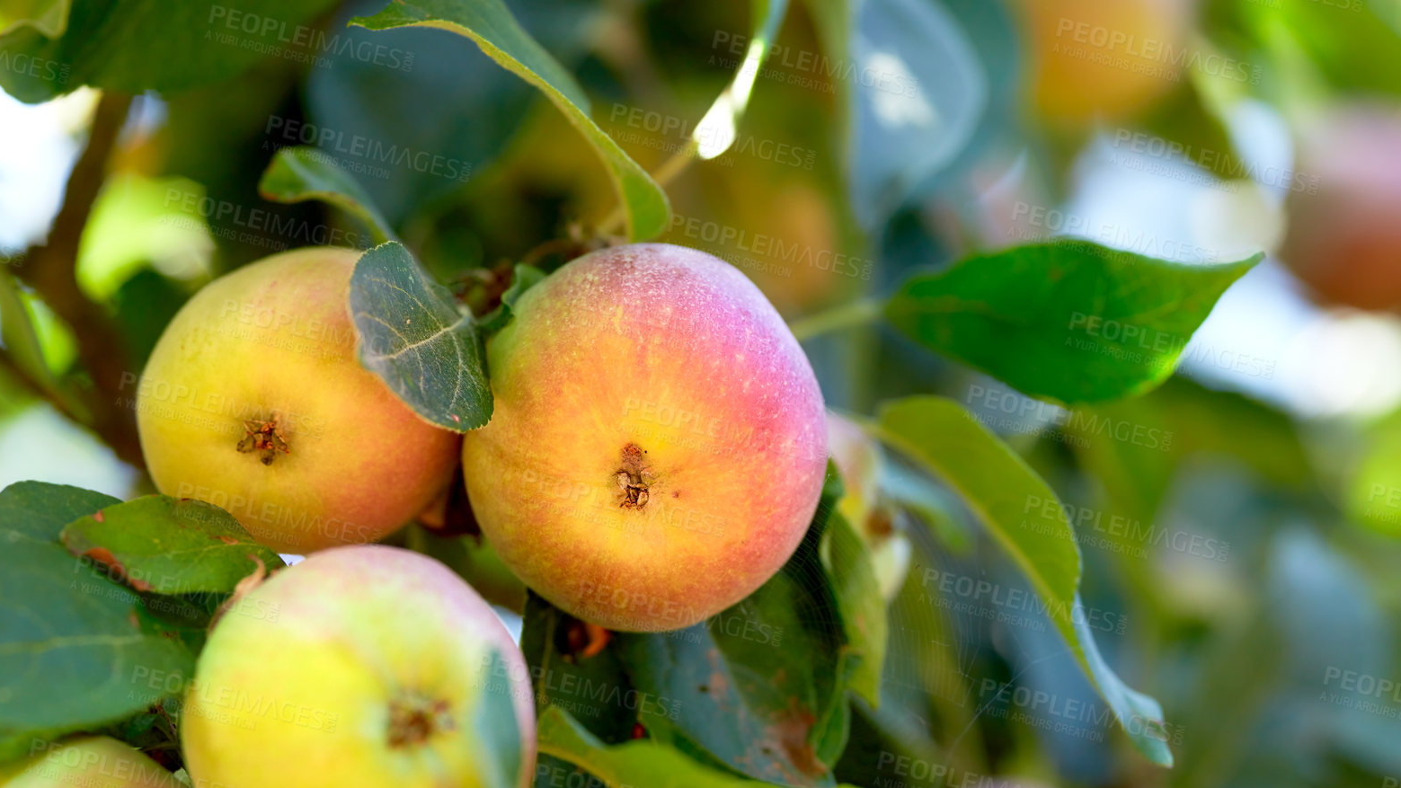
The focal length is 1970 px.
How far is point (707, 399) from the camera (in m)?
0.314
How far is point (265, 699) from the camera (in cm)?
27.5
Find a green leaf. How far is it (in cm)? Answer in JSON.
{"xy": [1064, 317], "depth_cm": 37.8}
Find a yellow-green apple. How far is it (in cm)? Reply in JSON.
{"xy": [646, 440], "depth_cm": 31.7}
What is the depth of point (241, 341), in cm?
32.5
